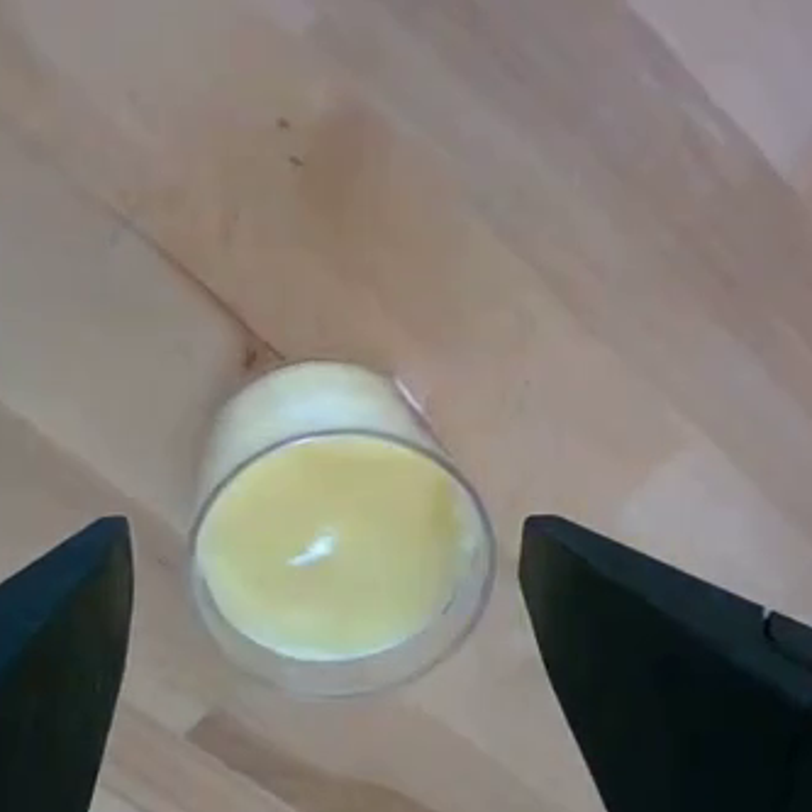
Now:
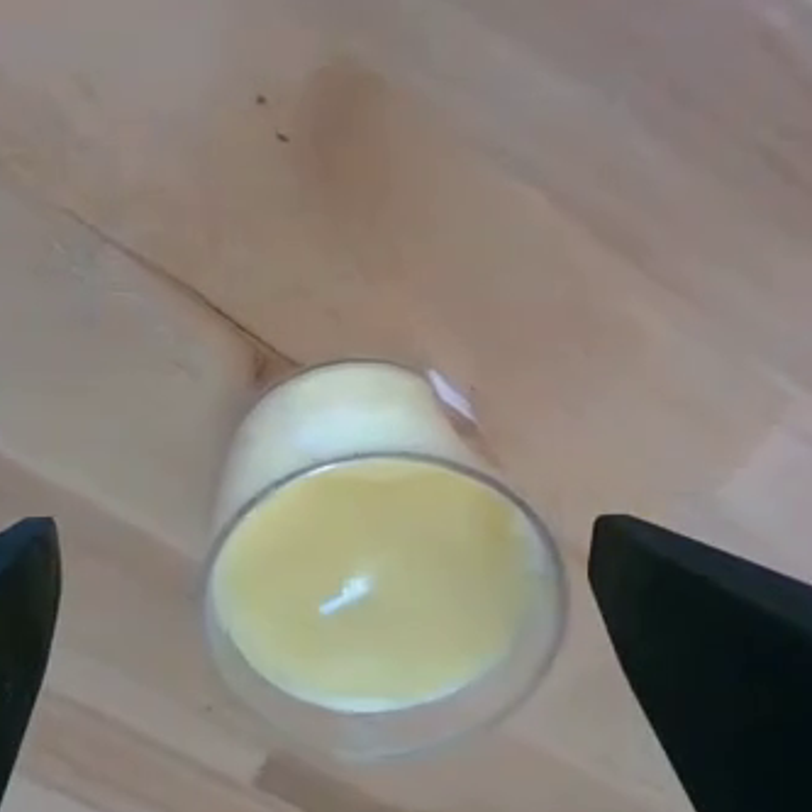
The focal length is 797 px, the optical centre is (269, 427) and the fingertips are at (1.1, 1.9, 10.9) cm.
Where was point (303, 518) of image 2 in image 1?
[284, 482]
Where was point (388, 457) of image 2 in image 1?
[367, 435]
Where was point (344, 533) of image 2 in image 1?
[315, 499]
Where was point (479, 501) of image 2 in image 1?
[432, 483]
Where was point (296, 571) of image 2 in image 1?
[270, 528]
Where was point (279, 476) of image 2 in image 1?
[270, 443]
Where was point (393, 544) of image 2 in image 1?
[353, 514]
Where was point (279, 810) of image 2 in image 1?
[206, 763]
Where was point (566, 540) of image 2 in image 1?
[496, 528]
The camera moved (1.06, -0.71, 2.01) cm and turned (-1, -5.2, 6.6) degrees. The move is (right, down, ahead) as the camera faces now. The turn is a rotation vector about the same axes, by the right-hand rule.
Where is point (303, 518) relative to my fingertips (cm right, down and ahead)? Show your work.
In image 1: (284, 482)
Lens distortion: small
Without the rotation = (284, 482) rotated by (1, 5.2, -6.6) degrees = (362, 462)
Disparity in x = 362 − 303 = 59 px
Pixels from centre = 362 − 269 = 93 px
Depth = (focal length × move right − pixels from centre × move ahead) ÷ disparity = (797 × 1.06 − 93 × 2.01) ÷ 59 = (844.82 − 186.93) ÷ 59 = 657.89 ÷ 59 = 11.2 cm
Right of the camera = (x − centre x) × depth ÷ focal length = (303 − 269) × 11.2 ÷ 797 = 0.5 cm
Down from the camera = (y − centre y) × depth ÷ focal length = (518 − 427) × 11.2 ÷ 797 = 1.3 cm
Offset = (right, down, depth) − fingertips = (0.5, 1.3, 11.2) − (1.1, 1.9, 10.9) = (-0.6, -0.6, 0.3) cm
Is that point where the fingertips would close? yes
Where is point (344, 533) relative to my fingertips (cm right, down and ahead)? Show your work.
In image 1: (315, 499)
Lens distortion: small
Without the rotation = (315, 499) rotated by (1, 5.2, -6.6) degrees = (395, 476)
Disparity in y = 476 − 533 = -57 px
Pixels from centre = 476 − 427 = 49 px
Depth = (focal length × move down − pixels from centre × move ahead) ÷ disparity = (797 × (-0.71) − 49 × 2.01) ÷ (-57) = (-565.87 − 98.49) ÷ (-57) = -664.36 ÷ (-57) = 11.7 cm
Right of the camera = (x − centre x) × depth ÷ focal length = (344 − 269) × 11.7 ÷ 797 = 1.1 cm
Down from the camera = (y − centre y) × depth ÷ focal length = (533 − 427) × 11.7 ÷ 797 = 1.6 cm
Offset = (right, down, depth) − fingertips = (1.1, 1.6, 11.7) − (1.1, 1.9, 10.9) = (0.0, -0.3, 0.8) cm
Is that point where the fingertips would close? maybe
